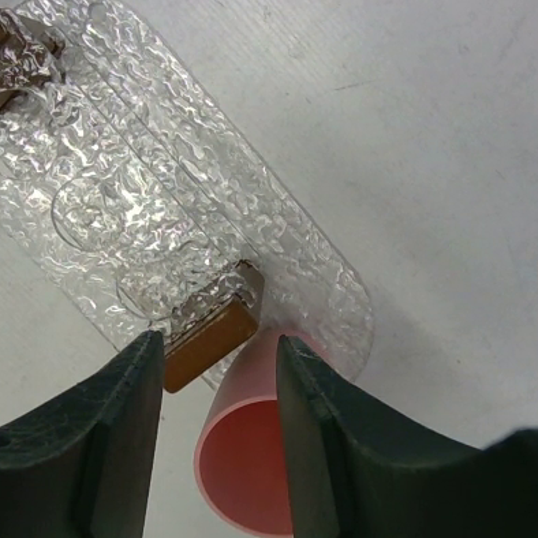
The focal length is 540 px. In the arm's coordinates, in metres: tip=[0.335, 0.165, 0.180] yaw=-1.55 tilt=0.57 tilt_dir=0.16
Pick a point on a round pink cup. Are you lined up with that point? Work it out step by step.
Round pink cup: pixel (238, 452)
Where the gripper would land: (248, 220)
Gap right in the image ≈ 0.000 m
Gap up in the image ≈ -0.107 m
Image right, in the arm's axes = (cos(yaw), sin(yaw)) = (cos(-1.55), sin(-1.55)) = (0.021, -1.000)
Image up, in the arm's axes = (-sin(yaw), cos(yaw)) = (1.000, 0.021)
Move = gap right × image right + gap up × image up = 0.000 × (0.021, -1.000) + (-0.107) × (1.000, 0.021) = (-0.107, -0.002) m
Goal = tip + move = (0.335, 0.165) + (-0.107, -0.002) = (0.228, 0.163) m
Length of the move = √((-0.107)² + (-0.002)²) = 0.107 m
Lined up (within 0.02 m)? 0.107 ≥ 0.02, so no
